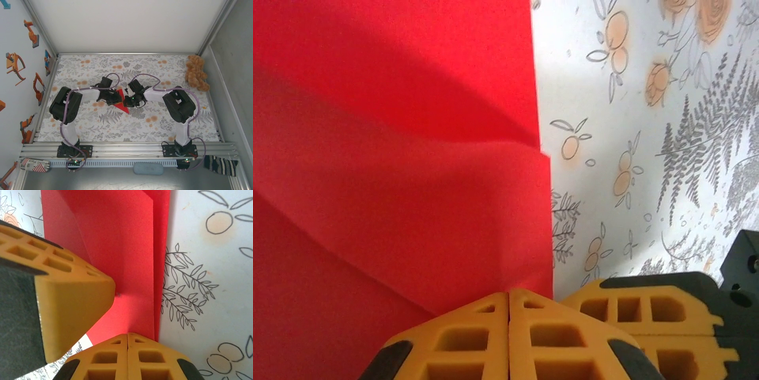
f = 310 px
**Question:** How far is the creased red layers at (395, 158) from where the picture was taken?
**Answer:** It's about 64 millimeters away.

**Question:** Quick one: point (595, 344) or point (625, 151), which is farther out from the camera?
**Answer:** The farther one is point (625, 151).

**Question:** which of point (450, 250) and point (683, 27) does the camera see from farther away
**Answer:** Point (683, 27) is farther.

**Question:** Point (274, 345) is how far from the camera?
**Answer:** Roughly 61 millimeters from the viewpoint.

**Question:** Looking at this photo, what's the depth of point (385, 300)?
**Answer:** The camera is 72 millimeters from point (385, 300).

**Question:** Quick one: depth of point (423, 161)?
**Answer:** Close to 68 millimeters.

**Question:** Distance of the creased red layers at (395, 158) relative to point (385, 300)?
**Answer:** Estimated: 34 millimeters.

